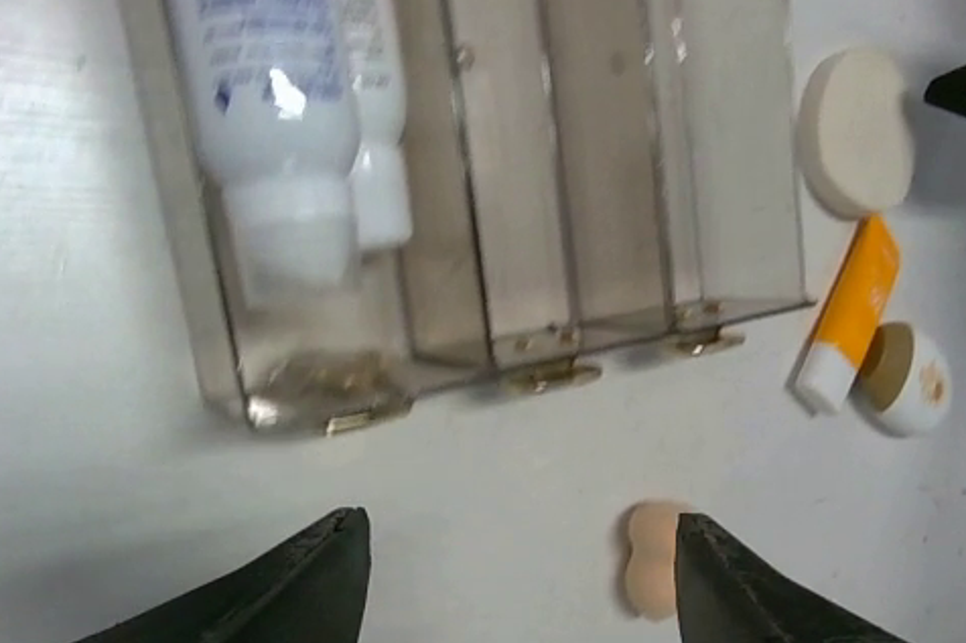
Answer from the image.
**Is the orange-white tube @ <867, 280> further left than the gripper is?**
No

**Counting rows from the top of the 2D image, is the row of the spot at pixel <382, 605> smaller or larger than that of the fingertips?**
Larger

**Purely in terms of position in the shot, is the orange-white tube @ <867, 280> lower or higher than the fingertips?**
Higher

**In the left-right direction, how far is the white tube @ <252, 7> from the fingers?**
2.6 in to the left

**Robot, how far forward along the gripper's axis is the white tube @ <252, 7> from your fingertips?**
About 4.6 in

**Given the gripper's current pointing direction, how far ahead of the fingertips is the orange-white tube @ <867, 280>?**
About 10.6 in

